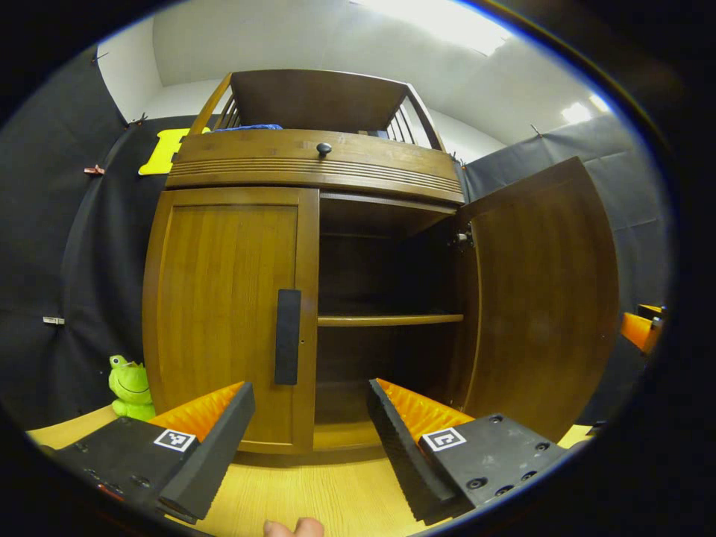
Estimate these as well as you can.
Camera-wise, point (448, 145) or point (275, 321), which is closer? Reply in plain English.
Point (275, 321) is nearer.
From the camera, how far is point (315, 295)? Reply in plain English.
The depth is 0.343m.
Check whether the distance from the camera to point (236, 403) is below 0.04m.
Nope.
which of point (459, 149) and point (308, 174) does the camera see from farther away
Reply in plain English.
I'd go with point (459, 149).
